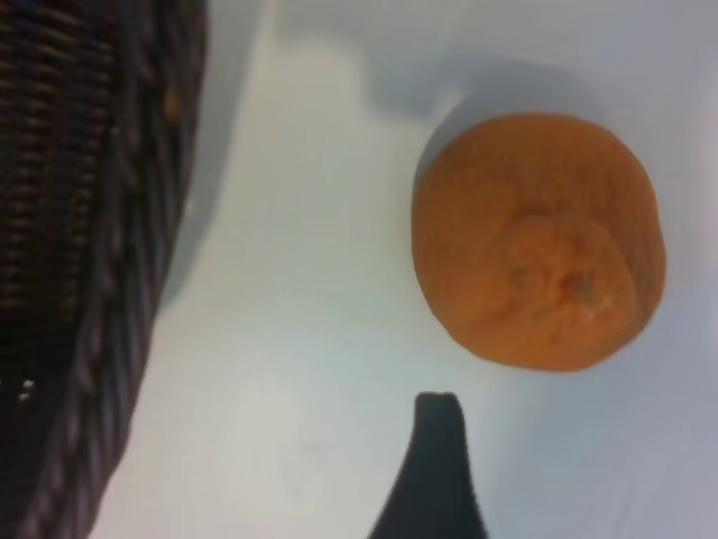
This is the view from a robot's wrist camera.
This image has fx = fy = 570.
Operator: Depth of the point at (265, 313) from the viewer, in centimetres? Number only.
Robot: 18.7
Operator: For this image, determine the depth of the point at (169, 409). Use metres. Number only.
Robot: 0.187
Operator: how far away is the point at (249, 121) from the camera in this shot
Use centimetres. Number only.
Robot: 18.3
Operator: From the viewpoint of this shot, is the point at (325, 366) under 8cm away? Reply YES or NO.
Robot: NO
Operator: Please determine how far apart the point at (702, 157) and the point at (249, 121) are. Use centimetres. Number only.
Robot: 14.7
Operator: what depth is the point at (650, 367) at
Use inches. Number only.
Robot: 7.6
